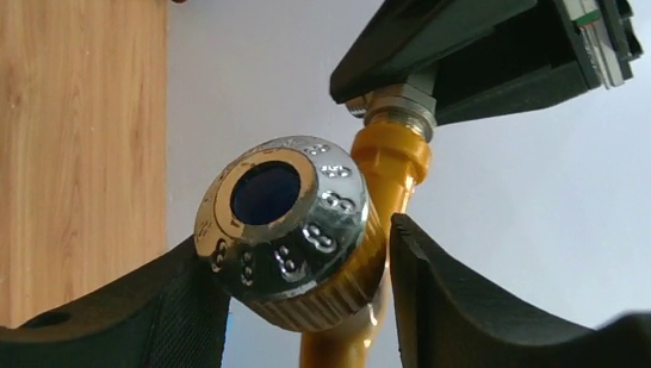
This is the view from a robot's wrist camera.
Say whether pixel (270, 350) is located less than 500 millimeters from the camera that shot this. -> No
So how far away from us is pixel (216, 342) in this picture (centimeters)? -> It's about 12.2 centimeters away.
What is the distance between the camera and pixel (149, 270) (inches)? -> The camera is 3.9 inches from pixel (149, 270).
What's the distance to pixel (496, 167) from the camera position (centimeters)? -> Somewhere near 79.2 centimeters.
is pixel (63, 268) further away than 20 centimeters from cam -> Yes
